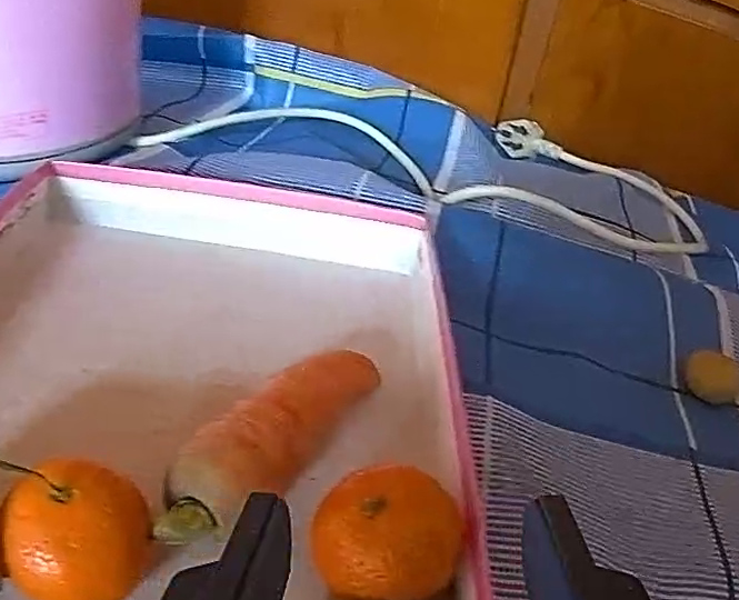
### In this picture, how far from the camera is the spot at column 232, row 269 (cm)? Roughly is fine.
About 30 cm from the camera.

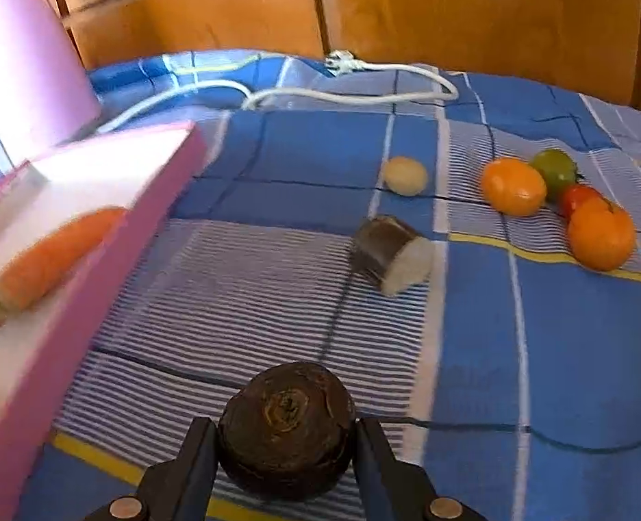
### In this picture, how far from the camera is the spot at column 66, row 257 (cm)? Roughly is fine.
About 20 cm from the camera.

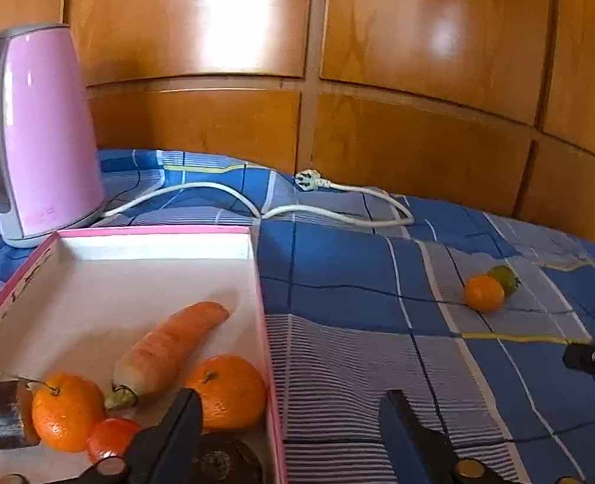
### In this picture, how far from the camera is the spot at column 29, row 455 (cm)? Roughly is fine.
About 12 cm from the camera.

